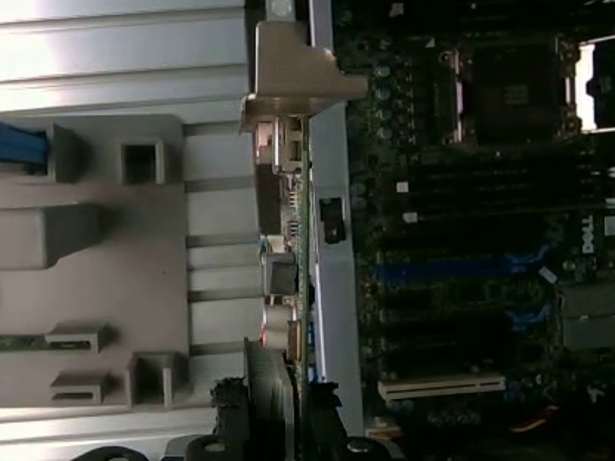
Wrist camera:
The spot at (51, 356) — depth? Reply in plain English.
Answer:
Along the camera's viewing axis, the spot at (51, 356) is 39.7 centimeters out.
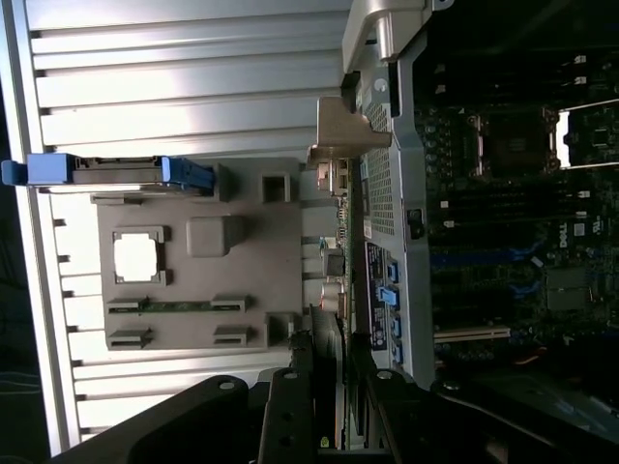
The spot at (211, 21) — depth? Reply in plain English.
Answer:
Along the camera's viewing axis, the spot at (211, 21) is 39.9 centimeters out.
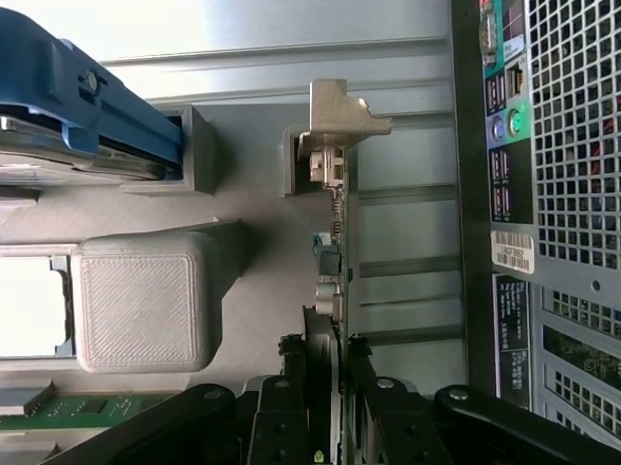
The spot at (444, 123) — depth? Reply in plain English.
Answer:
Along the camera's viewing axis, the spot at (444, 123) is 22.8 centimeters out.
